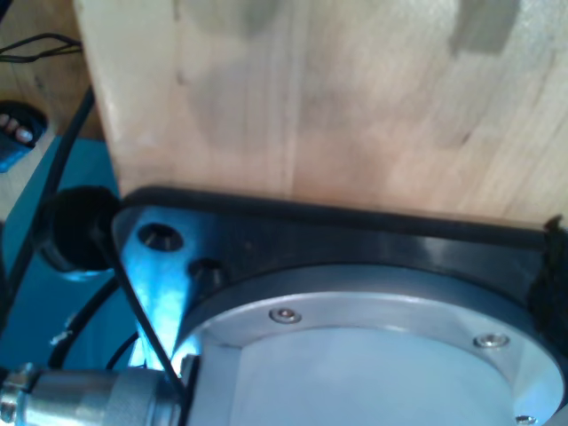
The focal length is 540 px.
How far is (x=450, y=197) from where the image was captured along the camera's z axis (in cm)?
12.6

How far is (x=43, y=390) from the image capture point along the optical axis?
14.8cm

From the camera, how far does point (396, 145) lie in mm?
116

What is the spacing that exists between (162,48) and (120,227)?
0.052m

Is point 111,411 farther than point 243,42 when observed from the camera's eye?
Yes

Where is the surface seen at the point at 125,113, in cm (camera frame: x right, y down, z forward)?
(-3.3, -2.2, 11.6)

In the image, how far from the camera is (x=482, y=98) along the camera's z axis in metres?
0.106

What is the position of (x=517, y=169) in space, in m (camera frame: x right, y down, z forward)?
(0.051, -0.010, 0.118)

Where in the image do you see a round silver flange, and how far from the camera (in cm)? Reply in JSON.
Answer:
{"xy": [373, 356], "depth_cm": 13.3}

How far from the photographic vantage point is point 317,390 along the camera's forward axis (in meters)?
0.129

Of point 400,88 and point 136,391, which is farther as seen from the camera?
point 136,391

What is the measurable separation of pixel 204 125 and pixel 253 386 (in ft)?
0.219

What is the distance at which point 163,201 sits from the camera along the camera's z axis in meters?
0.130

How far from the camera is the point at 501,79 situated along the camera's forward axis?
0.102 meters

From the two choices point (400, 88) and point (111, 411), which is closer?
point (400, 88)

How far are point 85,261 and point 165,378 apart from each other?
40 millimetres

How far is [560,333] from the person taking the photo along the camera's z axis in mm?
123

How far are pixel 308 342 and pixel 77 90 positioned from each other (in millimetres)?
1167

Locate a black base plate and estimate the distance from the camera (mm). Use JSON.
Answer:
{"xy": [355, 240], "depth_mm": 131}
